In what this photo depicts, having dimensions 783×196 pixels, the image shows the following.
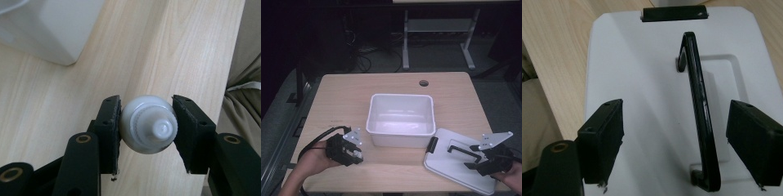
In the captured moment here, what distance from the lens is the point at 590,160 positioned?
71mm

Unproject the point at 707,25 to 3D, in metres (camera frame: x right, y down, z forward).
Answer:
(0.057, -0.074, 0.180)

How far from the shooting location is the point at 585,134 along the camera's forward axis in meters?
0.069

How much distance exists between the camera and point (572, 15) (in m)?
0.219

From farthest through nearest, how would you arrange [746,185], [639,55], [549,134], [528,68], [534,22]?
[528,68]
[549,134]
[534,22]
[639,55]
[746,185]

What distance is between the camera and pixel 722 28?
17.9 cm

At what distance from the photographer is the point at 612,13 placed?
185 millimetres

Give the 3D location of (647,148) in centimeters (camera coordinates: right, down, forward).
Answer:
(-0.4, 4.1, 14.3)

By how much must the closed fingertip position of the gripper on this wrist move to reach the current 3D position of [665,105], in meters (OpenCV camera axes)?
(-0.001, 0.000, 0.042)

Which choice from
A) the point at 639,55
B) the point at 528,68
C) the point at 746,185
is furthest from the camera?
the point at 528,68

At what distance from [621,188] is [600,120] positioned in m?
0.081

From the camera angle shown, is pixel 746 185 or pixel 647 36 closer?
pixel 746 185

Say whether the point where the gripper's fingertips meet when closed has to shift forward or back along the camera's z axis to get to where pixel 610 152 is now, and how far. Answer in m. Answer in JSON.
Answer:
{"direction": "back", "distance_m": 0.030}

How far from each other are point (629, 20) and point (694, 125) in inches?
4.82

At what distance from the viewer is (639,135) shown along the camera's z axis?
0.146 meters

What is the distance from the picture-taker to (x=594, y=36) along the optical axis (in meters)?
0.177

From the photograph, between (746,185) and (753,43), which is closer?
(746,185)

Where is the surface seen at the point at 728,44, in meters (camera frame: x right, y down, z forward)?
(0.076, -0.053, 0.173)

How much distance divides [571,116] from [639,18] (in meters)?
0.121

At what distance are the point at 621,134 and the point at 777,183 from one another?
0.077 metres

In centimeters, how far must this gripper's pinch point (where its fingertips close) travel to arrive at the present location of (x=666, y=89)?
4.8

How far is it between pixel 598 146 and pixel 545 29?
204 mm

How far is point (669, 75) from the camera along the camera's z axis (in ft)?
0.533

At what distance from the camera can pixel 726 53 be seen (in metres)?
0.170

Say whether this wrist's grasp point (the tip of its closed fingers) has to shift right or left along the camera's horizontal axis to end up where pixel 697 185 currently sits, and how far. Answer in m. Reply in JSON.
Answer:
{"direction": "right", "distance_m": 0.021}

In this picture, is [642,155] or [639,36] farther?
[639,36]

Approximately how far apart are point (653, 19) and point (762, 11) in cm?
15.2
